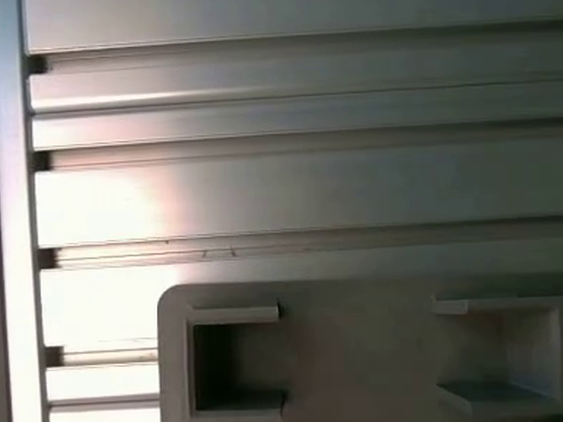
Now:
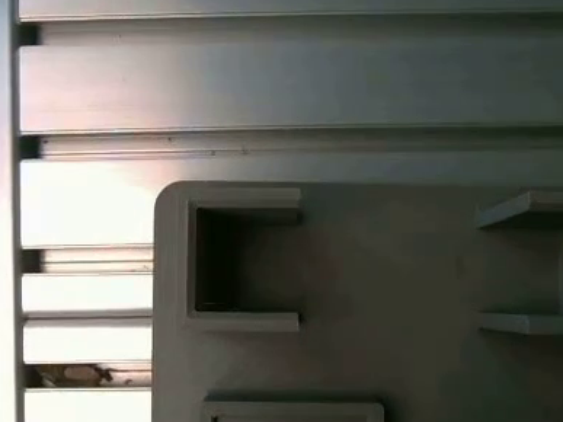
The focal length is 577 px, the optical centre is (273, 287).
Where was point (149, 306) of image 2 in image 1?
[156, 391]
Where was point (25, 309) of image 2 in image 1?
[50, 398]
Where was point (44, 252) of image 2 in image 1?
[64, 347]
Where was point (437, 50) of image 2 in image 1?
[393, 159]
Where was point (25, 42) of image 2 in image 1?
[39, 168]
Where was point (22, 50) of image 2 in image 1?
[37, 175]
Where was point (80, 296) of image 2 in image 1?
[97, 385]
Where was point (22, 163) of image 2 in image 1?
[42, 273]
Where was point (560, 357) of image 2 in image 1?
[510, 420]
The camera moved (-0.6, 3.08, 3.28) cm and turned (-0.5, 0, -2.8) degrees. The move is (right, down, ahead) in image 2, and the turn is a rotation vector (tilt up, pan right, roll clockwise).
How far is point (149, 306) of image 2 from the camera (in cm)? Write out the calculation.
Same point in image 1: (156, 391)
Lens distortion: small
Without the rotation = (156, 391) rotated by (0.5, 0, 2.8) degrees = (151, 380)
Shift in y = 380 - 306 = 74 px
Pixels from centre = 380 - 287 = 93 px
Depth = (focal length * move down - pixels from centre * move ahead) / shift = (577 * 3.08 - 93 * 3.28) / 74 = (1777.16 - 305.04) / 74 = 1472.12 / 74 = 19.9 cm
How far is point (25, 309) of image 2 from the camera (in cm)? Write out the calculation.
Same point in image 1: (50, 398)
Lens distortion: small
Without the rotation = (50, 398) rotated by (0.5, 0, 2.8) degrees = (45, 382)
Shift in y = 382 - 309 = 73 px
Pixels from centre = 382 - 287 = 95 px
Depth = (focal length * move down - pixels from centre * move ahead) / shift = (577 * 3.08 - 95 * 3.28) / 73 = (1777.16 - 311.6) / 73 = 1465.56 / 73 = 20.1 cm
